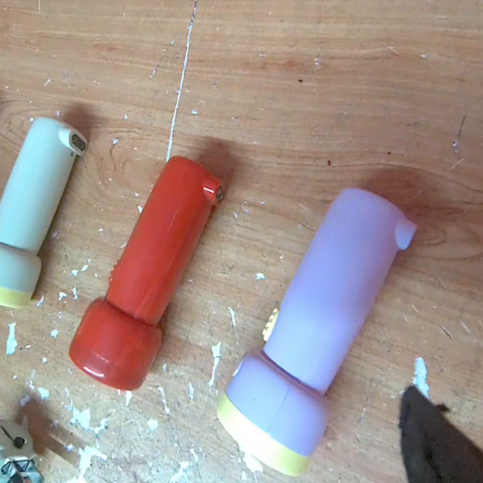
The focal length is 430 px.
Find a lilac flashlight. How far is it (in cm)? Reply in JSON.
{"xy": [324, 314], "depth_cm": 19.7}
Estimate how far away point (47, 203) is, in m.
0.300
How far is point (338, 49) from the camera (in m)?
0.266
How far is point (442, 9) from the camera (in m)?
0.247
